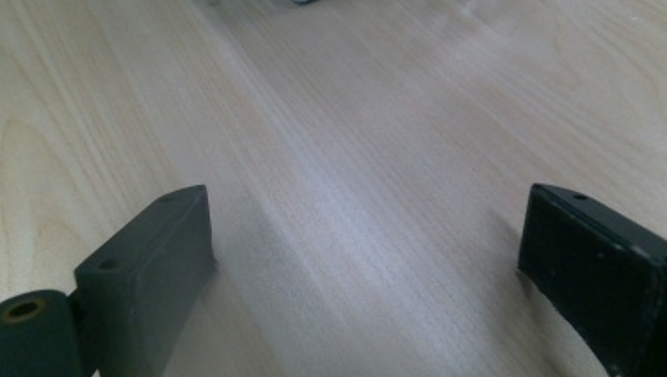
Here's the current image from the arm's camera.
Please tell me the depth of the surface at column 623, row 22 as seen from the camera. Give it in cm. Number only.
14.3
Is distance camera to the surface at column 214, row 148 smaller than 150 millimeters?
yes
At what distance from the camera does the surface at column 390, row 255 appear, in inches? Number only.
4.1
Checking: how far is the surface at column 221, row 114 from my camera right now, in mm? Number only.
126
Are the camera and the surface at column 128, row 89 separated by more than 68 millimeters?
yes
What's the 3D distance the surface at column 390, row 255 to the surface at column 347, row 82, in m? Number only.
0.062
